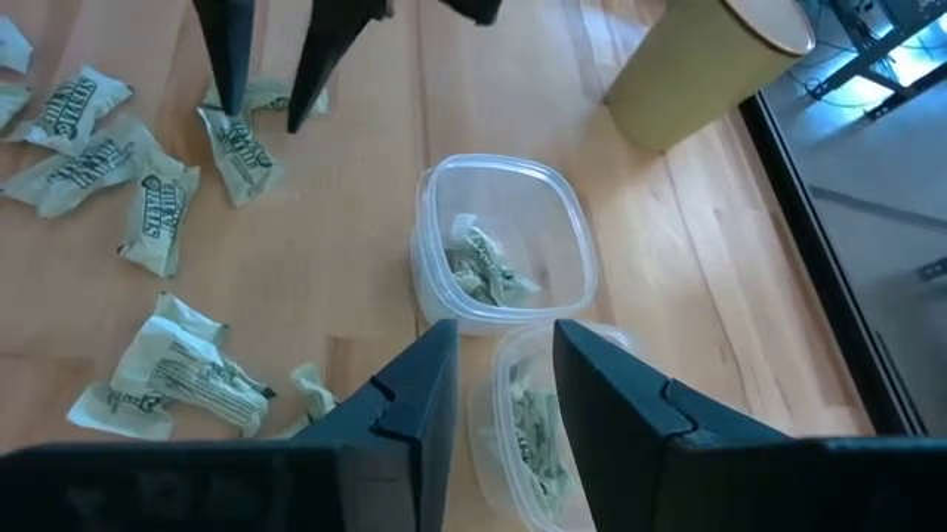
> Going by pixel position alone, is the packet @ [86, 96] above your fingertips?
Yes.
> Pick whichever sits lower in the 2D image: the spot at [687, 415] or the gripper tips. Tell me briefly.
The spot at [687, 415] is lower in the 2D image.
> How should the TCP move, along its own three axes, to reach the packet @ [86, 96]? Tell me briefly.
Approximately 18.5 centimetres left, 5.0 centimetres up and 13.4 centimetres forward.
